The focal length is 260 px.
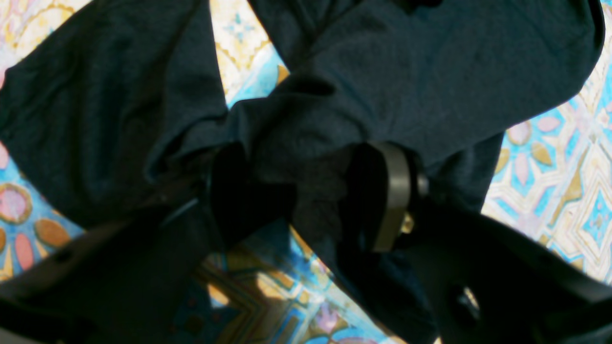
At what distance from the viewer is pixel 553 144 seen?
0.148m

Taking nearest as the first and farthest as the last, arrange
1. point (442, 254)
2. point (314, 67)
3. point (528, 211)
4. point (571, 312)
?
1. point (571, 312)
2. point (442, 254)
3. point (314, 67)
4. point (528, 211)

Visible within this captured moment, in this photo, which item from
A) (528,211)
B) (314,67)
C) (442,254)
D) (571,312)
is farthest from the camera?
(528,211)

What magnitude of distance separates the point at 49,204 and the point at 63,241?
0.016 meters

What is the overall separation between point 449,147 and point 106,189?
142 mm

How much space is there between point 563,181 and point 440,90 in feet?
0.338

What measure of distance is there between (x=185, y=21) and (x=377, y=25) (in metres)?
0.080

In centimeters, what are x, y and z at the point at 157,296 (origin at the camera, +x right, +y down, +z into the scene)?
(-4.1, 3.2, 6.8)

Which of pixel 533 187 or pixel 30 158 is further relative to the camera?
pixel 533 187

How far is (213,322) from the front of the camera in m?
0.114

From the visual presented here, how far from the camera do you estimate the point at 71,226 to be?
103 mm

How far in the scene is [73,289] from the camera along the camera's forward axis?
0.154 feet

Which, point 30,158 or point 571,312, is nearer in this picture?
point 571,312

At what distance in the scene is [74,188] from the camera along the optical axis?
0.099 metres

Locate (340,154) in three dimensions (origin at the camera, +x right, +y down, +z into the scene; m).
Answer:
(0.012, -0.008, 0.104)

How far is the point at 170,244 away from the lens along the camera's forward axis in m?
0.069

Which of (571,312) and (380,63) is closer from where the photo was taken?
(571,312)

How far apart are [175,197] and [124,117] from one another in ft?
0.163

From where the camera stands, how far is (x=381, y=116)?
11.1cm

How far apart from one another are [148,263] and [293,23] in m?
0.109

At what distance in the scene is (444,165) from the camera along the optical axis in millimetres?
122

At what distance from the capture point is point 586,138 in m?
0.154

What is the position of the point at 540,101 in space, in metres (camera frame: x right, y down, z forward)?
(0.124, -0.040, 0.139)
